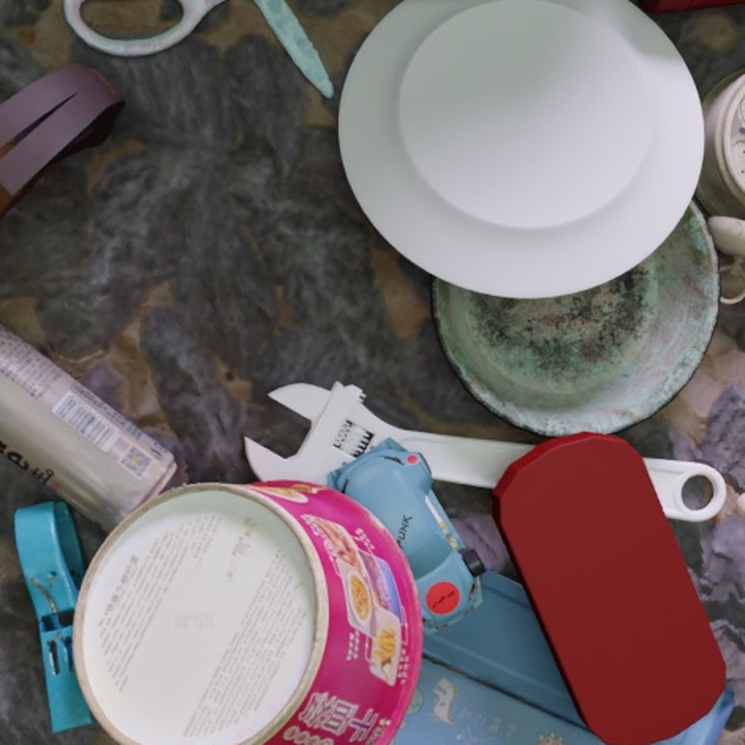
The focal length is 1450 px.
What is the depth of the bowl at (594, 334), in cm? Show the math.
Opposite edges: (440, 346), (719, 261)
Actual span: about 15.7 cm
Apparent span = sqrt((719 - 440)^2 + (346 - 261)^2) = 292 px
Distance = focal length * actual span / apparent span = 1450 * 15.7 / 292 = 78.0 cm
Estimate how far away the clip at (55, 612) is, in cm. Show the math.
Opposite edges: (42, 502), (86, 726)
Actual span: about 12.1 cm
Apparent span = sqrt((86 - 42)^2 + (726 - 502)^2) = 228 px
Distance = focal length * actual span / apparent span = 1450 * 12.1 / 228 = 77.0 cm
